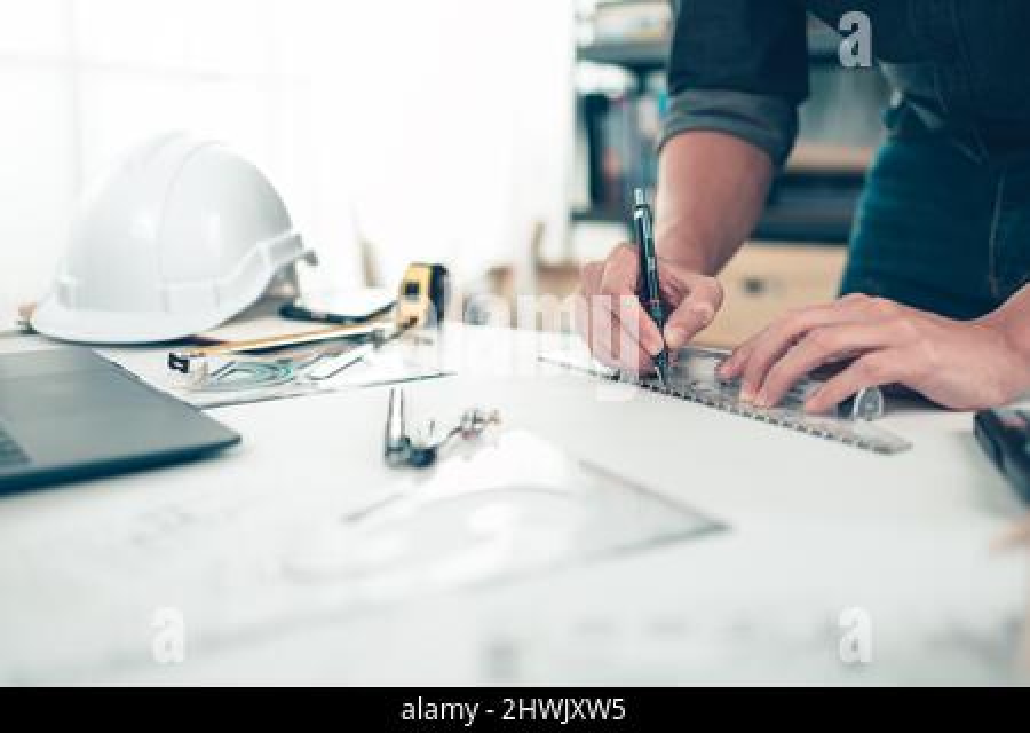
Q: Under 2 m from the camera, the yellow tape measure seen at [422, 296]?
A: Yes
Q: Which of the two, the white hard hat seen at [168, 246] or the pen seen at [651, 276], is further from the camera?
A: The white hard hat
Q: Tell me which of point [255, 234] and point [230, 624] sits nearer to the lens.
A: Point [230, 624]
